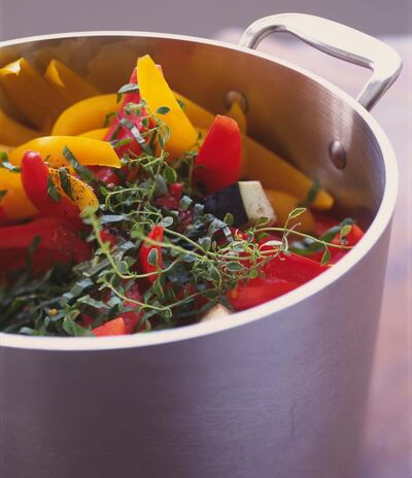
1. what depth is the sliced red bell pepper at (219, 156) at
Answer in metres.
roughly 0.509 m
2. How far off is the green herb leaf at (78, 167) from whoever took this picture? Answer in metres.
roughly 0.494 m
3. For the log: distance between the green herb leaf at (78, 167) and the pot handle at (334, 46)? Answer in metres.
roughly 0.121 m
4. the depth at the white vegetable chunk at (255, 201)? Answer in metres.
roughly 0.514 m
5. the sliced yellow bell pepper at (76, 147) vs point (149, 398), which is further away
the sliced yellow bell pepper at (76, 147)
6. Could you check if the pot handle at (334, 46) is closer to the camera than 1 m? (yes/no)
yes
